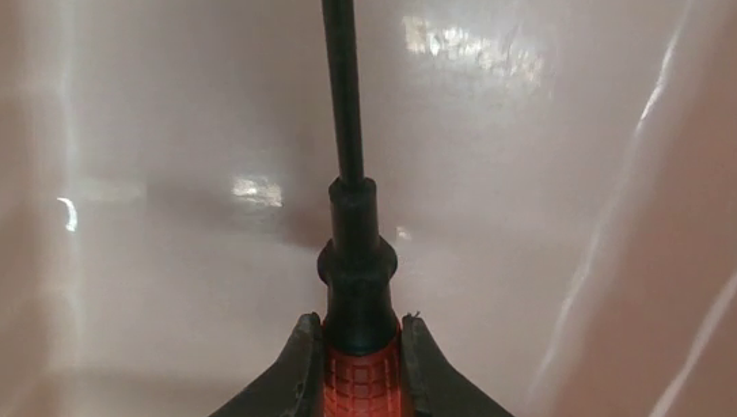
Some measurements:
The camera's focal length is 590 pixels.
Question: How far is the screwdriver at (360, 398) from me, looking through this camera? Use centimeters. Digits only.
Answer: 13.5

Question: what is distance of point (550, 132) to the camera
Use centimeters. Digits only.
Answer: 16.1

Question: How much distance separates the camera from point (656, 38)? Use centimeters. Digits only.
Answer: 15.3

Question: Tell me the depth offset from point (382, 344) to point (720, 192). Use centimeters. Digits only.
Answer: 2.0

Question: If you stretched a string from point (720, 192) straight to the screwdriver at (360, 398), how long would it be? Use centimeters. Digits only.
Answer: 10.6

